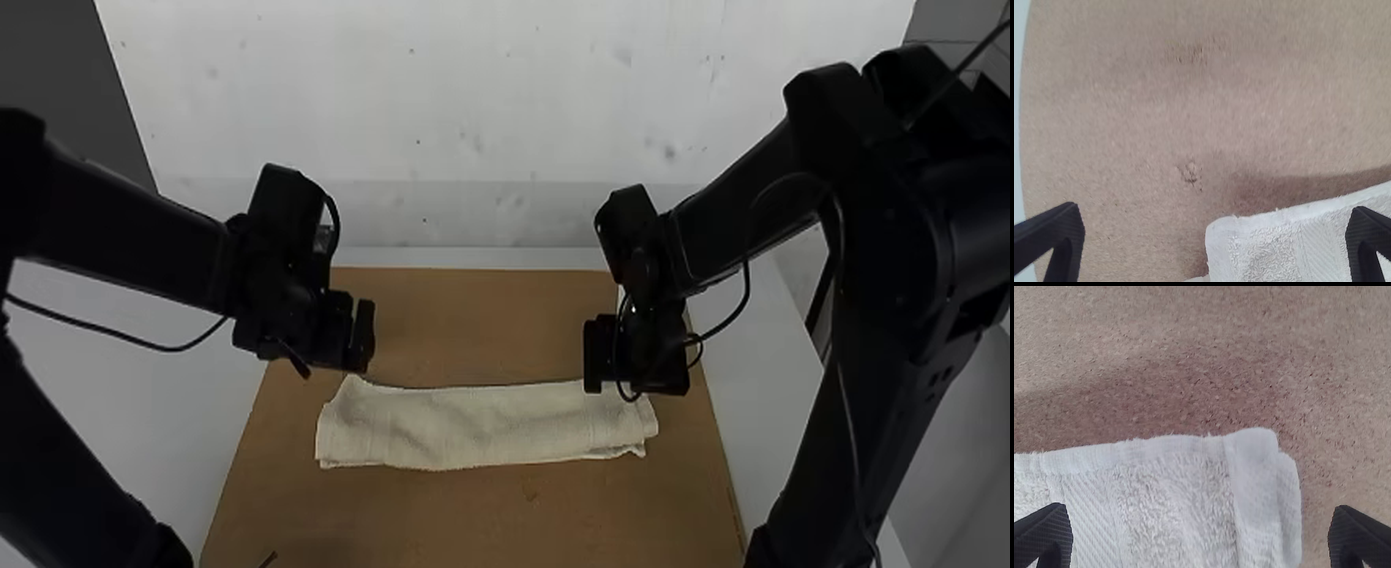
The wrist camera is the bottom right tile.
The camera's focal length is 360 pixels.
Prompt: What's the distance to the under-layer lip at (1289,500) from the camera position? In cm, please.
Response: Around 13.9 centimeters

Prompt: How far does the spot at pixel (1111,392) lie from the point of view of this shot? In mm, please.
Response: Around 140 millimeters

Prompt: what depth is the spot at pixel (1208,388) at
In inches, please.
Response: Around 5.5 inches

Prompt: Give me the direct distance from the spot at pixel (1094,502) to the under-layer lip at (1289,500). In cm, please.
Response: Around 8.0 centimeters

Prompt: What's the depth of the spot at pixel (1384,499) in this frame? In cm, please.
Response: Around 13.8 centimeters

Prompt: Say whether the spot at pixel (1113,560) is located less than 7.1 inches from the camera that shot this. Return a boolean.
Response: True

